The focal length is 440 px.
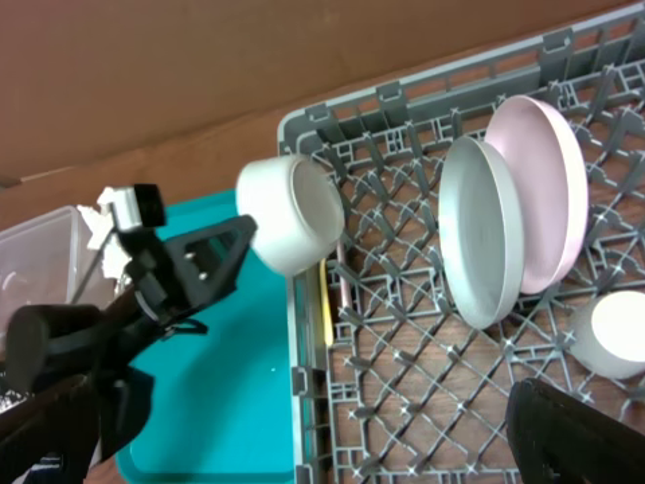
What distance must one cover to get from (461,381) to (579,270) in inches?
6.88

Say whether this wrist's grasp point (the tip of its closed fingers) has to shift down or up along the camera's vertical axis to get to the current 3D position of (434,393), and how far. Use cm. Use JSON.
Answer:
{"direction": "down", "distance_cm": 13.5}

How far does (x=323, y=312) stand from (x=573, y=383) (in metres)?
0.274

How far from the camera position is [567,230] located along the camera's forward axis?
0.341 metres

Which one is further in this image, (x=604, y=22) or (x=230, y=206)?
(x=230, y=206)

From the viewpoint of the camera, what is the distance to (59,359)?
0.330 m

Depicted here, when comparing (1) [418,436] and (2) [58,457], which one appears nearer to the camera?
(2) [58,457]

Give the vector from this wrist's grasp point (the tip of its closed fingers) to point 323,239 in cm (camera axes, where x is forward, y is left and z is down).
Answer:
(30.3, -0.5, -3.6)

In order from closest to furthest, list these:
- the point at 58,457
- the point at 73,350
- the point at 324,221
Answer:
the point at 58,457
the point at 73,350
the point at 324,221

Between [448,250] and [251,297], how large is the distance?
0.923ft

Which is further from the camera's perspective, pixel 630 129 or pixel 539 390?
pixel 630 129

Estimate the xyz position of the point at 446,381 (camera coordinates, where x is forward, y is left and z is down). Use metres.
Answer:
(0.494, -0.139, 0.156)

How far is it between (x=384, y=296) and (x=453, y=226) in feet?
0.402

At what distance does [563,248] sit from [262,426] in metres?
0.409

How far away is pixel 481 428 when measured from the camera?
467 mm

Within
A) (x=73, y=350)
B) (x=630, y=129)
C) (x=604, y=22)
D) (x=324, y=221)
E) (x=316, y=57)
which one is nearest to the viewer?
(x=73, y=350)

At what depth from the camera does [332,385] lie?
52.8cm

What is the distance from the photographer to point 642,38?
49.6cm

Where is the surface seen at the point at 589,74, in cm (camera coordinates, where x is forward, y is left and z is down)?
(53.7, -32.2, -20.3)

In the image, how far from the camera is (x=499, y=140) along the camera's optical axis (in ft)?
1.558

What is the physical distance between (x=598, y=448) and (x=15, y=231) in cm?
86.6

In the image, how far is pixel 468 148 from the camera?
424 mm

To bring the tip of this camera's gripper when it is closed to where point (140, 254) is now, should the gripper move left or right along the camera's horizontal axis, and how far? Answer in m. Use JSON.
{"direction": "left", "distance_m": 0.146}

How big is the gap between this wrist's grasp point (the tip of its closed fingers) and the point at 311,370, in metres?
0.412

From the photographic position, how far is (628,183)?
0.472 metres

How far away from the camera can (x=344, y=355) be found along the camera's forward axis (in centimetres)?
54.1

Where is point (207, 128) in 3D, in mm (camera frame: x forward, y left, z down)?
(767, 205, -202)
